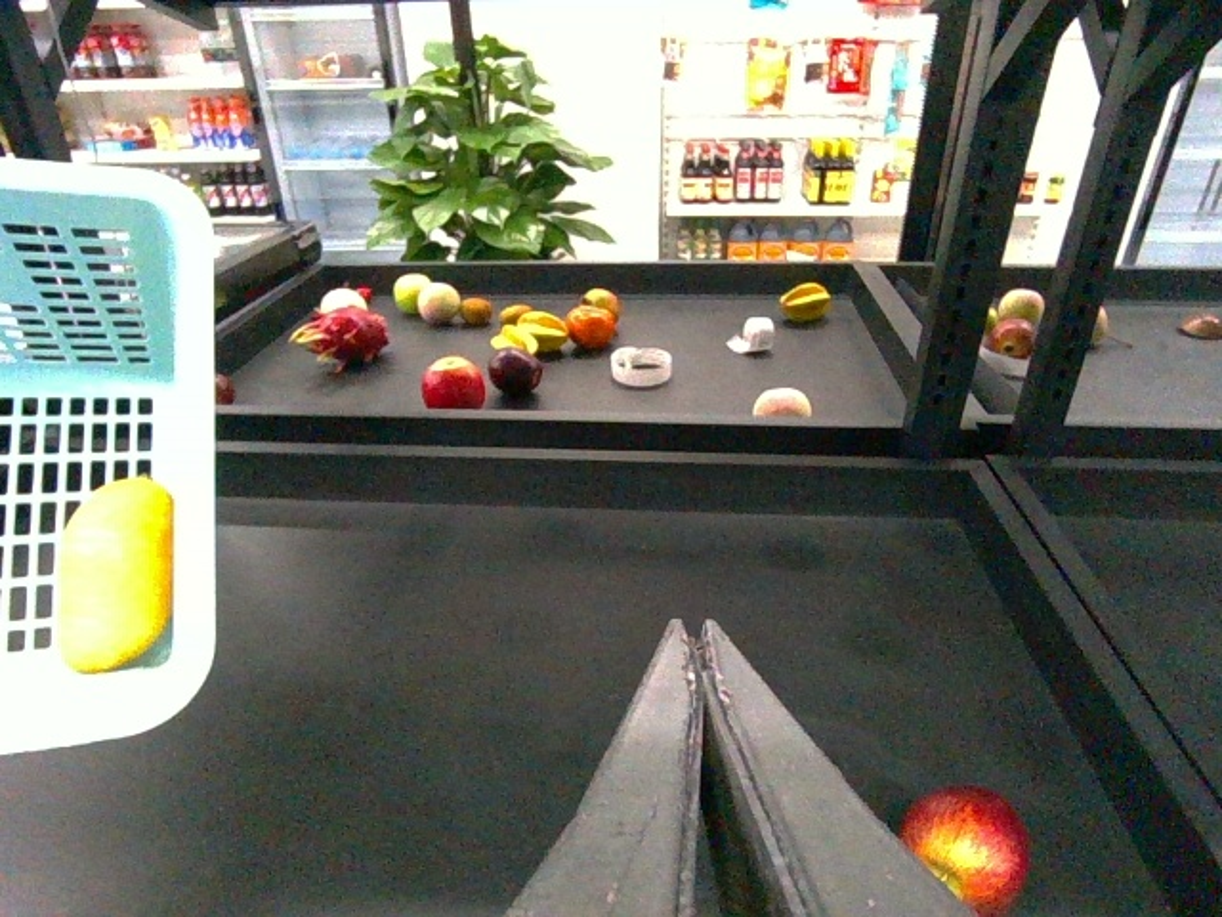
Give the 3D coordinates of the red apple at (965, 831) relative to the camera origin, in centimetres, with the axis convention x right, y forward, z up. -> [22.4, 47.9, -23.2]
